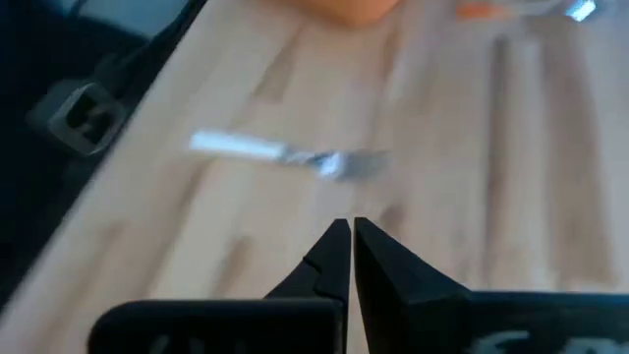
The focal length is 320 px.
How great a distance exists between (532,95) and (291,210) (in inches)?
9.32

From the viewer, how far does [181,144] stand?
0.928 ft

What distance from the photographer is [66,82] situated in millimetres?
250

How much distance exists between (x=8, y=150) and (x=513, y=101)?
17.65 inches

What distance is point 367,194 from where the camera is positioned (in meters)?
0.251

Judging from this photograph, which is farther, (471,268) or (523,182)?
(523,182)

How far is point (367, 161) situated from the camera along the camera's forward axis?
0.263m

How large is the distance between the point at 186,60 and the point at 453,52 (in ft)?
0.887

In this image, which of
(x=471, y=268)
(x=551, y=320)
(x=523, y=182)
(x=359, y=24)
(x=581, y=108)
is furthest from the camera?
(x=359, y=24)

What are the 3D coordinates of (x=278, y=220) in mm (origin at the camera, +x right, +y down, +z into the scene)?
(-32, 33, 246)

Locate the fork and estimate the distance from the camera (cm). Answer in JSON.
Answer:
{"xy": [286, 154], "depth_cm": 26.7}

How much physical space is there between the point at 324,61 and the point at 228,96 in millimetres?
100

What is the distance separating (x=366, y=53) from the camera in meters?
0.317

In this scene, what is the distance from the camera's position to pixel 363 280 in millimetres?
85

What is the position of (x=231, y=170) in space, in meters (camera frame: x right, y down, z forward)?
(-0.075, -0.005, 0.268)

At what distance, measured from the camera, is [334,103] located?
0.957ft

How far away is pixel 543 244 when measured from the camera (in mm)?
226

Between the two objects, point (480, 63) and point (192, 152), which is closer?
point (192, 152)
